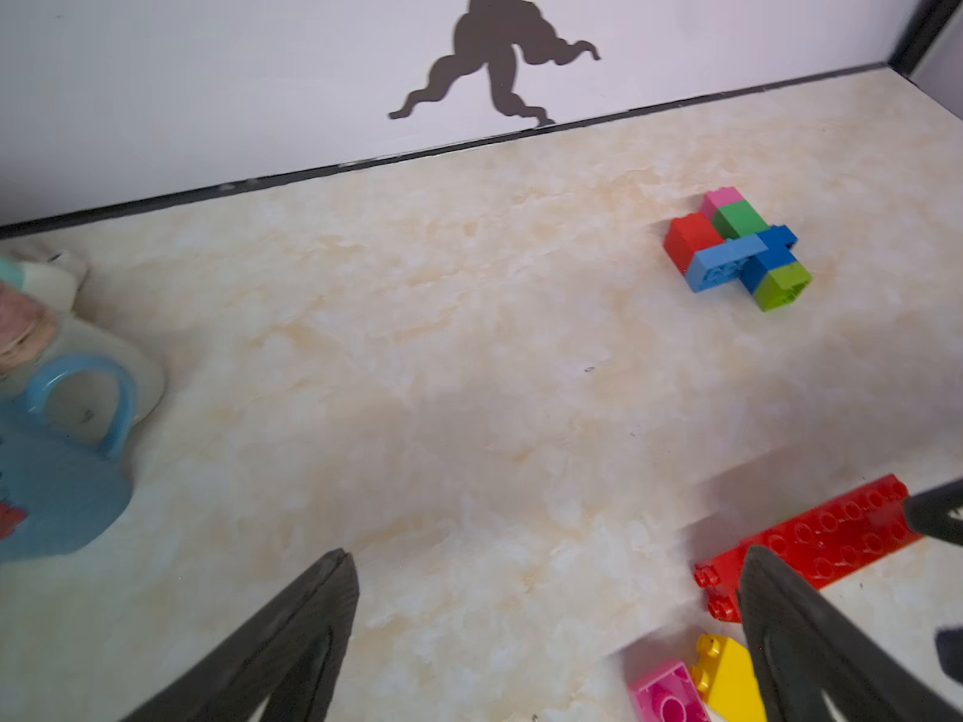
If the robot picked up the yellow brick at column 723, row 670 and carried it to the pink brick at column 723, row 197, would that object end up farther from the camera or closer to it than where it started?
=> farther
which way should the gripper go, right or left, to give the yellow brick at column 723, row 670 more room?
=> left
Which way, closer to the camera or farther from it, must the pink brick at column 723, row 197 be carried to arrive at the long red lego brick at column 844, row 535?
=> closer
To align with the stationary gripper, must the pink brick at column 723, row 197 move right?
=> no
